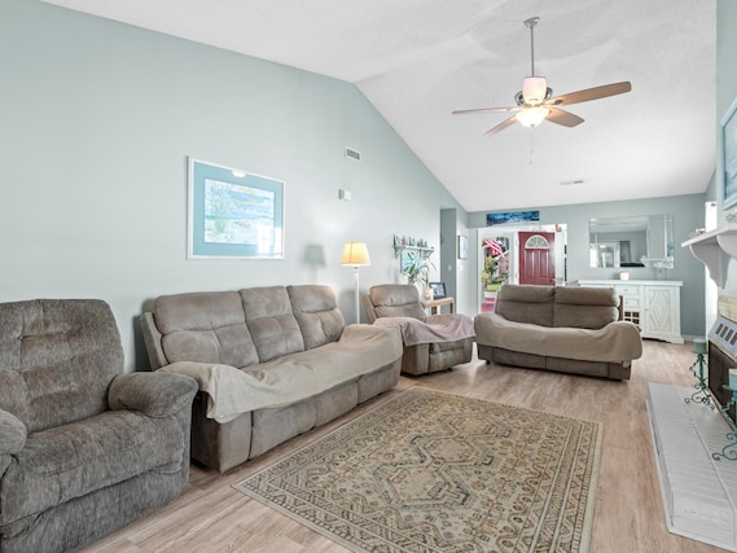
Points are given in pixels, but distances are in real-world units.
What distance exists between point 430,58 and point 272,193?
6.71 ft

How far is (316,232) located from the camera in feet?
13.9

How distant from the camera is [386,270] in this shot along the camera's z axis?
5456 mm

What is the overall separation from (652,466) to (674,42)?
345 cm

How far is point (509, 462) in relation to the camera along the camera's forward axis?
2.35m

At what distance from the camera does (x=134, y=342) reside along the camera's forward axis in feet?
8.68

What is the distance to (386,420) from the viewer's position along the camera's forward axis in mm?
2963

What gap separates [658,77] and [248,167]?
3984mm

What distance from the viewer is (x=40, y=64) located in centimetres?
221

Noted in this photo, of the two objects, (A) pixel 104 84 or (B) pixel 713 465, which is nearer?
(B) pixel 713 465

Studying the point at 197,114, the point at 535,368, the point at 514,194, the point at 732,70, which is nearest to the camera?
the point at 732,70

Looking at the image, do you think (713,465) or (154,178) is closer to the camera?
(713,465)

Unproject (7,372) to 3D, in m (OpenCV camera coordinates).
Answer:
(-1.72, 0.46, 1.83)

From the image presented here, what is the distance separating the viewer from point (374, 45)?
3.50m

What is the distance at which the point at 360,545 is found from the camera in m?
1.65

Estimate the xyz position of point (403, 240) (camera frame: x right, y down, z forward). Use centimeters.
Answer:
(50, -52, 576)

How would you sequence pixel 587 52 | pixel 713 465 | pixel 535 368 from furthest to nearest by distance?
pixel 535 368 → pixel 587 52 → pixel 713 465

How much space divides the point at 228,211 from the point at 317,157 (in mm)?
1366

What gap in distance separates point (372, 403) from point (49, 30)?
331 cm

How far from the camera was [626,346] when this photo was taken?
12.8 ft

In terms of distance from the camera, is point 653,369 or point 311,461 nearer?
point 311,461

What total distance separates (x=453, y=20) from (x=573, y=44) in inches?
47.3

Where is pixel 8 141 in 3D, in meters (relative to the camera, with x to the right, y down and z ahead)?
(-1.96, -0.73, 2.09)
